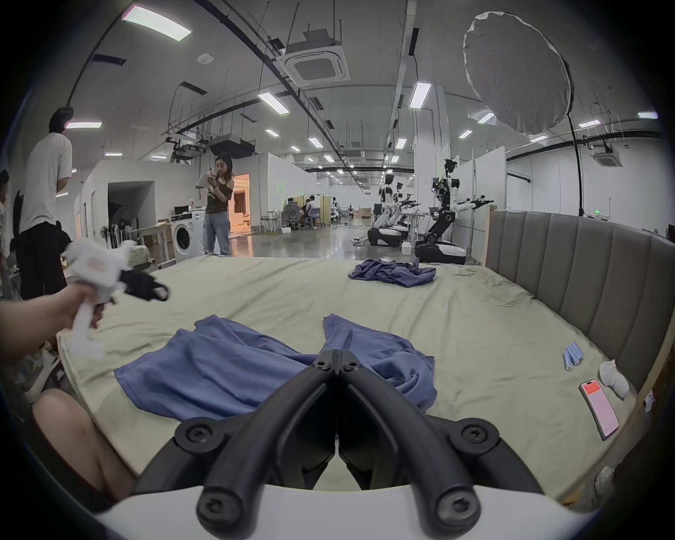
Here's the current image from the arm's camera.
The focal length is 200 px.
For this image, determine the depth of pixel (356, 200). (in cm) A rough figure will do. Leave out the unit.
763

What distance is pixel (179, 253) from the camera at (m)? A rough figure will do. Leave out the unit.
2.50

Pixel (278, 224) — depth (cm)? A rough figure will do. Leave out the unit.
679

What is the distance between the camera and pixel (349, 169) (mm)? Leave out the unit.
7370

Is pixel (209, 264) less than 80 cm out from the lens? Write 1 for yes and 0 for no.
0

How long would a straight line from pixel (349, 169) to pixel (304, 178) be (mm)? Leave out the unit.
1887

